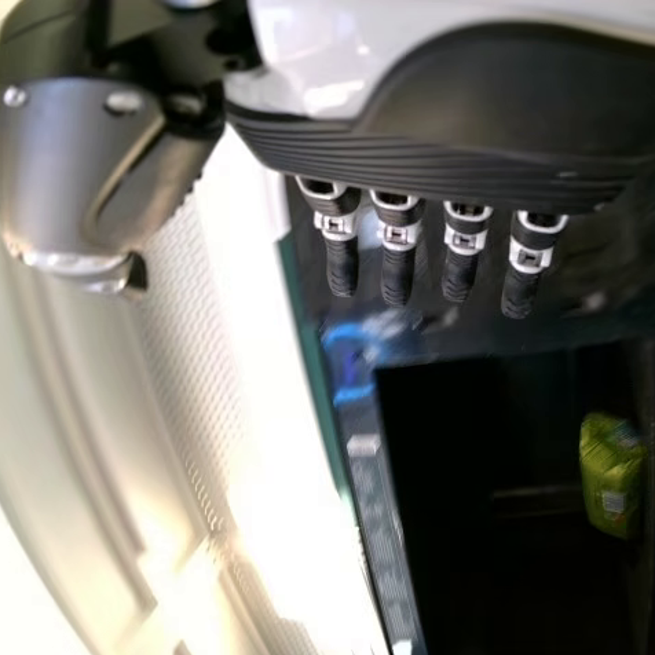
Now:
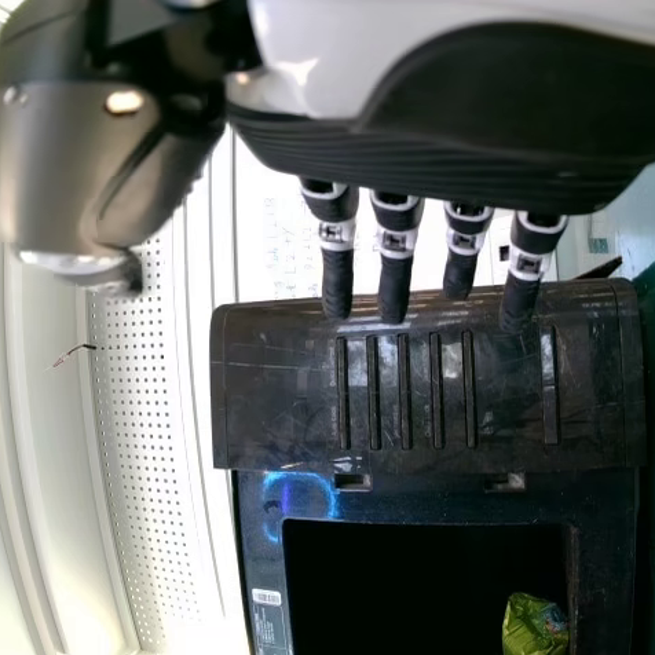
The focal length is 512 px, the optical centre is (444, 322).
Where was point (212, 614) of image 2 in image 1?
[279, 486]
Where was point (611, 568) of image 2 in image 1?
out of view
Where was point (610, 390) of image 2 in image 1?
out of view
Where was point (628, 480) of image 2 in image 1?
out of view
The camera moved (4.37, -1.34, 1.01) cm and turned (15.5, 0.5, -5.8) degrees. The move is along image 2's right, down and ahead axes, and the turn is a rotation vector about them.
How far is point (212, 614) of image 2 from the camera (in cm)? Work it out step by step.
In image 1: (279, 486)
Lens distortion: too large to triangulate
Depth ≈ 60.8 cm
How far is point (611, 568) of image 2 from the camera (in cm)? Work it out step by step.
In image 1: out of view, so can't triangulate
Depth ≈ 28.2 cm
